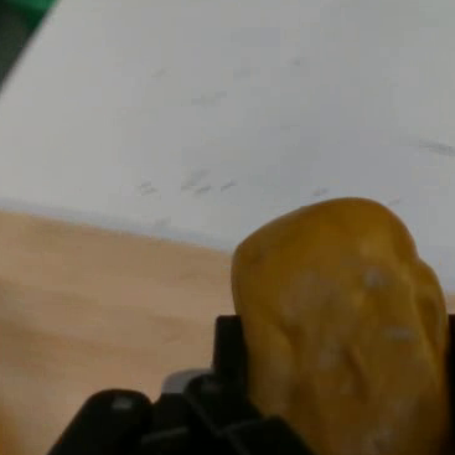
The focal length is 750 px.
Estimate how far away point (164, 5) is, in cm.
55.7
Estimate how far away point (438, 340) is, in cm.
16.0
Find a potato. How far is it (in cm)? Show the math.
Position in the image: (344, 331)
Opposite edges: (246, 353), (448, 326)
Apparent size = √((448 − 246)² + (353 − 326)²) = 204 px
Real size ≈ 4.4 cm
Depth = focal length × real size ÷ apparent size = 750 × 4.4 ÷ 204 = 16.2 cm
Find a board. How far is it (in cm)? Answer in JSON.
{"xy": [52, 288], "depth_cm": 44.5}
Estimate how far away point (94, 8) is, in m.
0.573
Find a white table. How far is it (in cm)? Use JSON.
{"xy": [300, 77], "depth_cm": 49.8}
